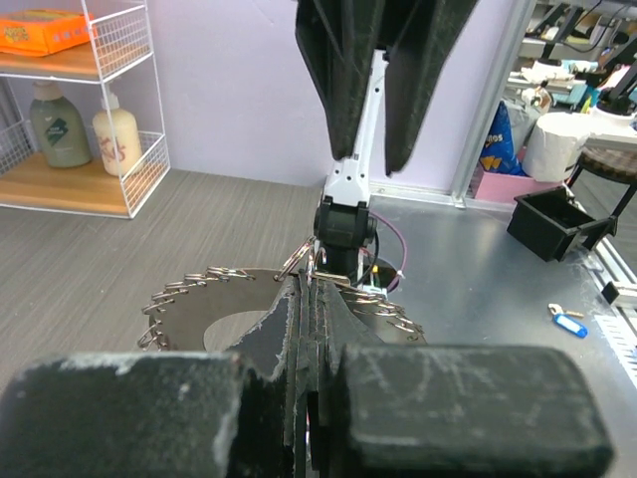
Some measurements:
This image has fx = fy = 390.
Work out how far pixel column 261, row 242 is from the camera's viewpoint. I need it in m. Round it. That's 0.69 m.
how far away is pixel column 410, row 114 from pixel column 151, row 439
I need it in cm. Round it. That's roughly 15 cm.
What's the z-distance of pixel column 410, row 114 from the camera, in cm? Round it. Somewhere near 15 cm.
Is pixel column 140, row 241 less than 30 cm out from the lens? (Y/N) N
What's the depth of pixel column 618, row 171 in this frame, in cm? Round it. 143 cm, roughly.
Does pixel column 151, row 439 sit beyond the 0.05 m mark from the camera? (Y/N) N
